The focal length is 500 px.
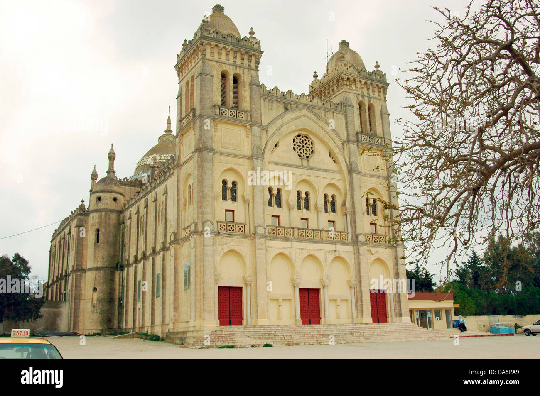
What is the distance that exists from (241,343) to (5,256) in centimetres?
2971

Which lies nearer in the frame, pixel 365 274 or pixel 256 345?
pixel 256 345

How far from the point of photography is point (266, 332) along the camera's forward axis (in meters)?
27.6

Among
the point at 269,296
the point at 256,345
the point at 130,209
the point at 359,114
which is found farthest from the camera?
the point at 130,209

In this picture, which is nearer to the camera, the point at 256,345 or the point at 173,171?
the point at 256,345

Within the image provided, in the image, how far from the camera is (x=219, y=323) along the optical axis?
28.8 meters

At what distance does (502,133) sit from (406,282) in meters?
27.4

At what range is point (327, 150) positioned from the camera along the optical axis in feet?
118

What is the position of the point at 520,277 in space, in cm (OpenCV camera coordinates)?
(3084, 984, 6181)

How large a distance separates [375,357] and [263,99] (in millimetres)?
21769

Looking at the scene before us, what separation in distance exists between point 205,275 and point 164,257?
22.2 feet

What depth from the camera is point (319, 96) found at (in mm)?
40281

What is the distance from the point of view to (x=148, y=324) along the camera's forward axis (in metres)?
35.6

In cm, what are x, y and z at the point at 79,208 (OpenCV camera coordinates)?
(-1934, 103, 5103)

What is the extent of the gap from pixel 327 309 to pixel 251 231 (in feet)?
23.7

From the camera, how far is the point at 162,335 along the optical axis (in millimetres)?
32562

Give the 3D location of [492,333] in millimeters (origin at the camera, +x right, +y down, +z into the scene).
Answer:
(16614, 10161, 37531)

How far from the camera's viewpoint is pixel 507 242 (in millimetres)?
9016

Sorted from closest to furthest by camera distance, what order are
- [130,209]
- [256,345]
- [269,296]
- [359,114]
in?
[256,345], [269,296], [359,114], [130,209]

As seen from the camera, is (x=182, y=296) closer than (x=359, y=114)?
Yes

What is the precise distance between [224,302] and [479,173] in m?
21.6

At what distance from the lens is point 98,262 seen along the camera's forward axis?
151ft

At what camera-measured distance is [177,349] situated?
78.3 feet
